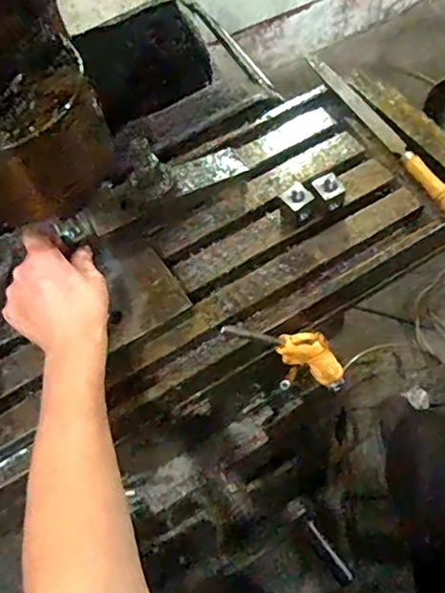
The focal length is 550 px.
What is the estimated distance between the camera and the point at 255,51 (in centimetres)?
189.0

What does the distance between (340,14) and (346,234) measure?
1.741 m

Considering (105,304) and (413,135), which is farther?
(413,135)

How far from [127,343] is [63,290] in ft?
0.246

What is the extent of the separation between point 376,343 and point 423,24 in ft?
4.662

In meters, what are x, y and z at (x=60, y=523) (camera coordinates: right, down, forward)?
(-0.091, 0.128, 0.308)

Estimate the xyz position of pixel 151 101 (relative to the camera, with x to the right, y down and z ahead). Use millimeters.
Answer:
(-96, -265, 757)

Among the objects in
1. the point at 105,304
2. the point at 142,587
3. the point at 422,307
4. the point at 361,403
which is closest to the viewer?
the point at 142,587

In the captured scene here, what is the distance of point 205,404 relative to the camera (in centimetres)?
52.6

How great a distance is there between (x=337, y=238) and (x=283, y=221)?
5.9cm

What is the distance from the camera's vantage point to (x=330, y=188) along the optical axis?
53.0 centimetres

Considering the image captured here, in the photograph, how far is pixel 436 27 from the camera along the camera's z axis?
2.154 metres

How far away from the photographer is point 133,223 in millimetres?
536

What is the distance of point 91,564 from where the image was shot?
291 mm

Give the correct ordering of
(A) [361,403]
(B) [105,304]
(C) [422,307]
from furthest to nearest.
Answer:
(C) [422,307] → (A) [361,403] → (B) [105,304]

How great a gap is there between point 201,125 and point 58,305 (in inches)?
11.12

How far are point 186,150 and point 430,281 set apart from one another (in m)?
1.079

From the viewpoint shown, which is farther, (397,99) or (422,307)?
(422,307)

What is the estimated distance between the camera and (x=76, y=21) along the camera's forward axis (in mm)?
1549

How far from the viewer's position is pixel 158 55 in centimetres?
73.1

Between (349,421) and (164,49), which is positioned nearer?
(164,49)

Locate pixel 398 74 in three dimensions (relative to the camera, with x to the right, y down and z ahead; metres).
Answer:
(0.597, -0.753, 1.839)

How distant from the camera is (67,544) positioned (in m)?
0.298
